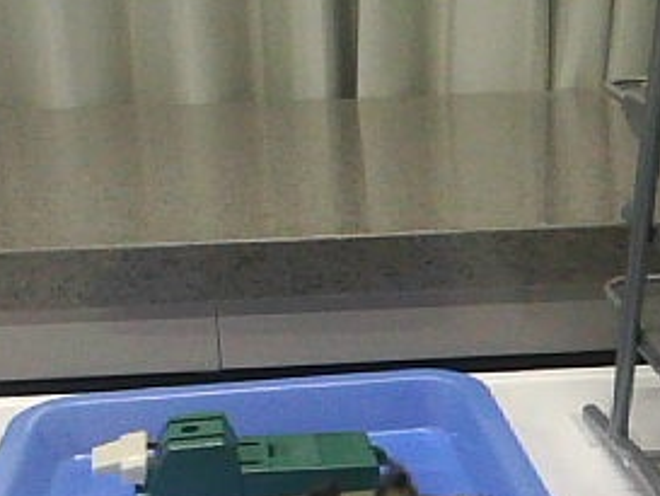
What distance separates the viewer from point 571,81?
52.14 inches

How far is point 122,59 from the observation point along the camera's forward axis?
1343mm

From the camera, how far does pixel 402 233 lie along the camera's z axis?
744 mm

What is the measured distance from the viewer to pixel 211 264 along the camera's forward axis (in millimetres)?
742

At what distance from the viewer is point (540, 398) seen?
719mm

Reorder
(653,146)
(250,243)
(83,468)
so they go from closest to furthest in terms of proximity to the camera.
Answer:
(653,146) → (83,468) → (250,243)

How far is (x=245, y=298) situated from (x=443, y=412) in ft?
0.513

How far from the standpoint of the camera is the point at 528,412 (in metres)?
0.702

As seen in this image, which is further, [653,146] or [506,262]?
[506,262]

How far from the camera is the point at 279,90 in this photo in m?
1.342

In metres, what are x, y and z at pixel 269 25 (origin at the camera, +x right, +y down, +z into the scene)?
(-0.066, -0.245, 1.325)

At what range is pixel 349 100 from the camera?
51.66 inches

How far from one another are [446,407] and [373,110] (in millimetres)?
609

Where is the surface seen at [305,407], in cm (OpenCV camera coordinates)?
(-1.4, 9.1, 67.1)

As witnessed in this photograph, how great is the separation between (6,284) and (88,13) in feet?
2.063

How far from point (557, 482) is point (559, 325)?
16.7 centimetres

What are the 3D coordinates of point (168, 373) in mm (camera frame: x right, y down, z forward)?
(-105, 82, 771)

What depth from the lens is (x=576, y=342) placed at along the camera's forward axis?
769 mm

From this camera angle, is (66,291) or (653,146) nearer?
(653,146)

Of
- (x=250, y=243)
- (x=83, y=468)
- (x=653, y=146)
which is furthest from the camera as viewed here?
(x=250, y=243)

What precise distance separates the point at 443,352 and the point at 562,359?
0.079 meters

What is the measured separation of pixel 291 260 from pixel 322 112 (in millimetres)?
505
